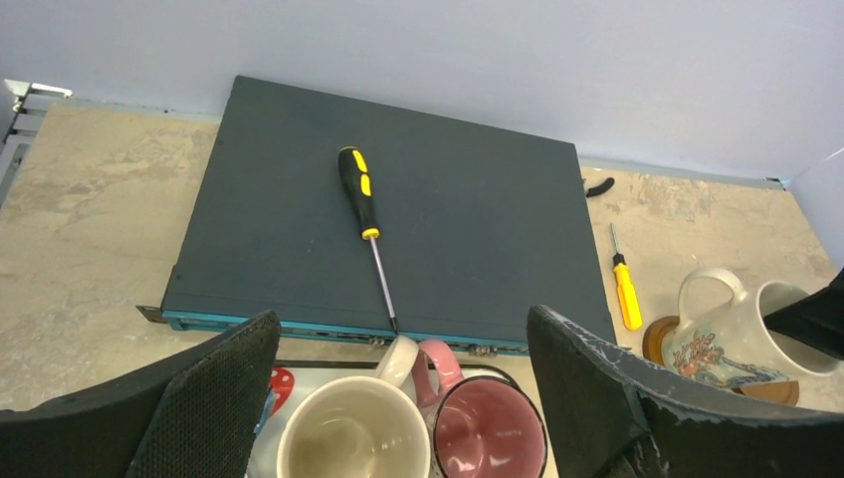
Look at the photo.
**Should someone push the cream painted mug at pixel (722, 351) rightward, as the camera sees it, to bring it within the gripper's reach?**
no

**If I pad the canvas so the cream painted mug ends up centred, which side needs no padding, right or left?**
left

